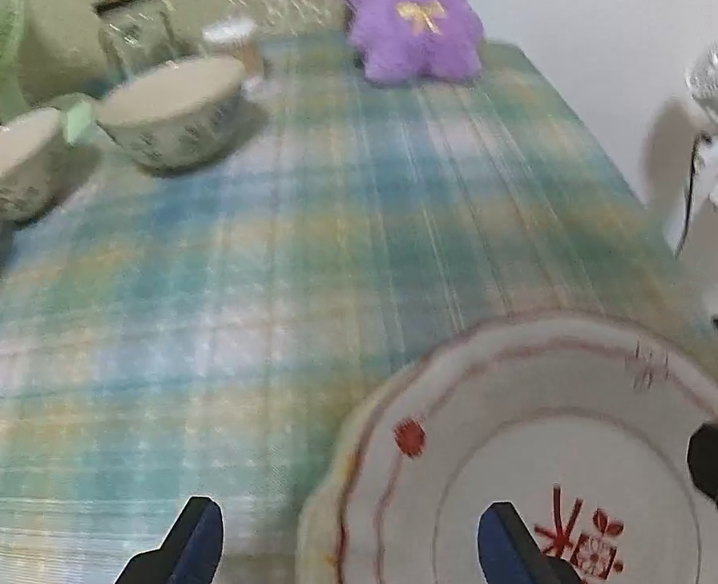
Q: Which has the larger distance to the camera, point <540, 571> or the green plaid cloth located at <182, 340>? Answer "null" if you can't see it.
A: the green plaid cloth located at <182, 340>
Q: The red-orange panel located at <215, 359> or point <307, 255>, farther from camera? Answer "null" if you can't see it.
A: null
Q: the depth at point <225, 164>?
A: approx. 15.1 inches
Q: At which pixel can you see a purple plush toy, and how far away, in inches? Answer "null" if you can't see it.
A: <414, 7>, 16.7 inches
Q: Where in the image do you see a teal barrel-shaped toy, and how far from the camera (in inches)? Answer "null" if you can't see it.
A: null
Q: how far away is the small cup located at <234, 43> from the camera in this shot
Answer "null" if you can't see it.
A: approx. 17.2 inches
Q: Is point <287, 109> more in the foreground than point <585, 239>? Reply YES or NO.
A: NO
